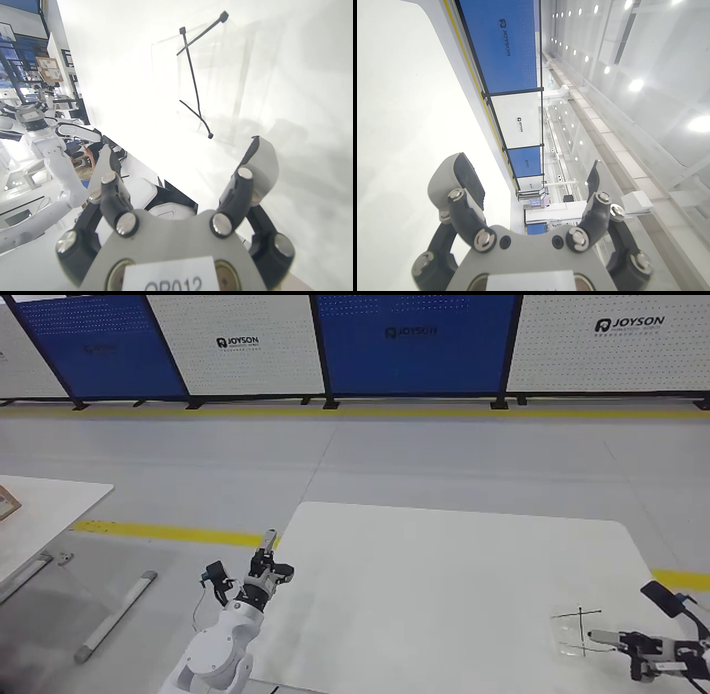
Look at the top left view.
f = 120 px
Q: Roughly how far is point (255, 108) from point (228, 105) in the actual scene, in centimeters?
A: 3.0cm.
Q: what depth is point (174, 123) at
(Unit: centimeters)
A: 22.2cm.
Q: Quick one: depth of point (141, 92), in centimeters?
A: 27.3cm.
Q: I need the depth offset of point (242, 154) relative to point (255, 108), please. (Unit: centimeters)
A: 2.2cm.
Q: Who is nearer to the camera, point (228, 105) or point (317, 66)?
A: Point (317, 66).
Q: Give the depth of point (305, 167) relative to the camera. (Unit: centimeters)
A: 10.9cm.
